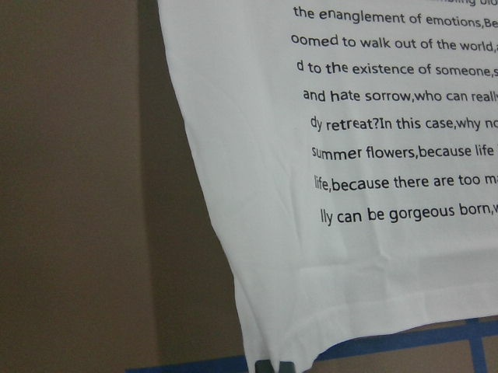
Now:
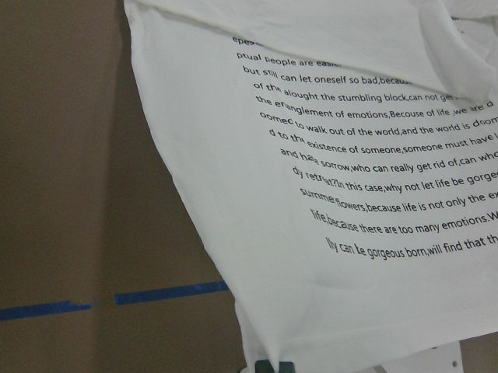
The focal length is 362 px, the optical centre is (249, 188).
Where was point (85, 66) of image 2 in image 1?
[95, 39]
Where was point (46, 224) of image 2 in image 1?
[31, 259]
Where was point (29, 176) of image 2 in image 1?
[12, 189]
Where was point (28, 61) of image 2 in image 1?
[20, 33]
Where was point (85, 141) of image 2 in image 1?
[91, 139]
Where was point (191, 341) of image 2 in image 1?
out of view
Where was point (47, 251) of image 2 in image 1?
[31, 300]
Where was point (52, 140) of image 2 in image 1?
[46, 139]
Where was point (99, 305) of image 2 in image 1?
out of view
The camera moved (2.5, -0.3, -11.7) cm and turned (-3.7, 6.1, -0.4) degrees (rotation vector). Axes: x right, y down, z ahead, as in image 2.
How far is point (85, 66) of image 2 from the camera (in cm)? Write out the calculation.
Match in image 1: (95, 39)
Lens distortion: small
Corrected for the turn = (95, 39) rotated by (3.7, -6.1, 0.4) degrees = (43, 0)
Disparity in y = 0 − 66 = -66 px
Pixels from centre = 0 − 188 = -188 px
Depth = (focal length × move down − pixels from centre × move ahead) / disparity = (362 × (-0.3) − (-188) × (-11.7)) / (-66) = (-108.6 − 2199.6) / (-66) = -2308.2 / (-66) = 35.0 cm
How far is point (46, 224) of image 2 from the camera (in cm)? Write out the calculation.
Match in image 1: (31, 259)
Lens distortion: small
Corrected for the turn = (31, 259) rotated by (3.7, -6.1, 0.4) degrees = (-23, 238)
Disparity in x = -23 − 46 = -69 px
Pixels from centre = -23 − 249 = -272 px
Depth = (focal length × move right − pixels from centre × move ahead) / disparity = (362 × 2.5 − (-272) × (-11.7)) / (-69) = (905 − 3182.4) / (-69) = -2277.4 / (-69) = 33.0 cm
